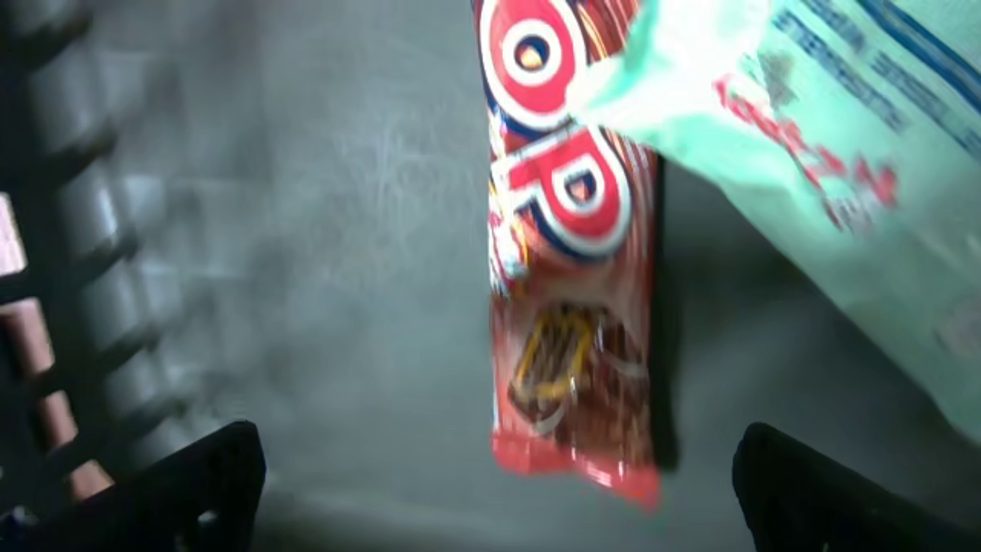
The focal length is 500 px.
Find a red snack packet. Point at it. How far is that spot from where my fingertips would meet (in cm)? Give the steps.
Where the fingertips would meet: at (489, 452), depth: about 9.5 cm
Red snack packet: at (575, 276), depth: about 12.7 cm
Forward = object depth - fingertip depth = 12.7 - 9.5 = 3.2 cm
Right of the fingertips: about 2.2 cm
Down from the fingertips: about -3.4 cm
Distance = sqrt(forward^2 + right^2 + down^2) = sqrt(3.2^2 + 2.2^2 + (-3.4)^2) = 5.2 cm
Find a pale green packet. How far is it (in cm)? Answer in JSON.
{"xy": [830, 138], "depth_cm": 9.6}
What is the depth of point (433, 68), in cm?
13.5
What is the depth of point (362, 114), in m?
0.14
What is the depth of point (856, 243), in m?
0.10
